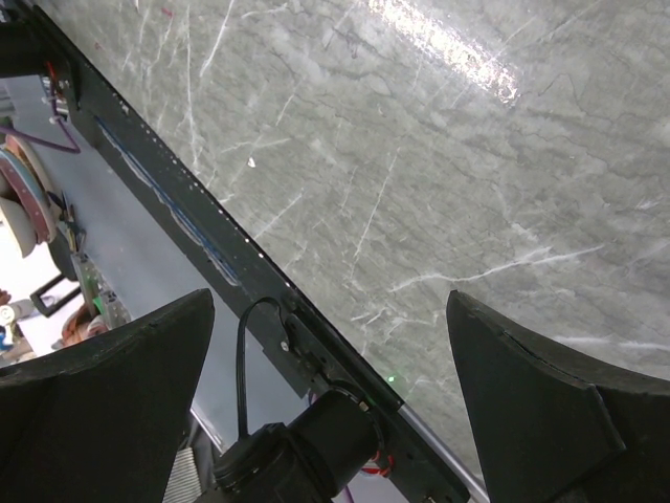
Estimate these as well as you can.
nearer the camera? the surface at column 324, row 366 or the surface at column 56, row 292
Answer in a sentence.
Answer:
The surface at column 324, row 366 is in front.
Nearer to camera: the surface at column 472, row 463, or the surface at column 603, row 92? Answer in a sentence.
Answer:
It looks like the surface at column 603, row 92 is nearer.
how much farther is the surface at column 369, row 370 compared to the surface at column 231, row 473
Tell me briefly.
Answer:
75 millimetres.
What's the depth to the surface at column 416, row 216? Tell me briefly.
Answer:
Roughly 236 millimetres from the viewpoint.
